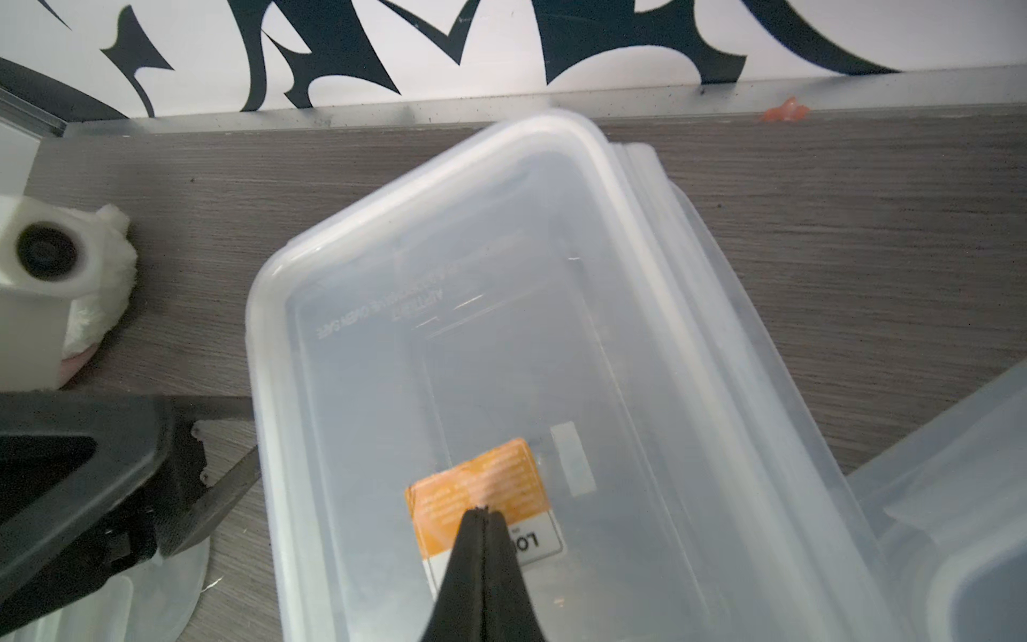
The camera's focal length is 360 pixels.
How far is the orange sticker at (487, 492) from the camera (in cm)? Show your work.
True size: about 4.0 cm
Edge pixels: (413, 522), (538, 472)
Size in the image = sqrt((538 - 413)^2 + (522 - 472)^2) = 135 px
Distance = focal length * true size / size in the image = 360 * 4.0 / 135 = 10.7 cm
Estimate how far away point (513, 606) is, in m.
0.069
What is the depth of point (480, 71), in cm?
26.3
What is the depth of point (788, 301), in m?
0.184
